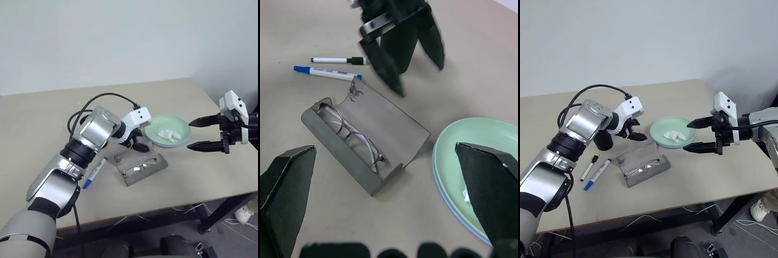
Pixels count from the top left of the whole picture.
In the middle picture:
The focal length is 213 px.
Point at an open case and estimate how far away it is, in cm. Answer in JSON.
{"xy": [396, 127], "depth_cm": 31.9}
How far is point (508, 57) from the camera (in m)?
0.47
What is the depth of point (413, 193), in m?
0.26
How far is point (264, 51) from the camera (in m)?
0.43
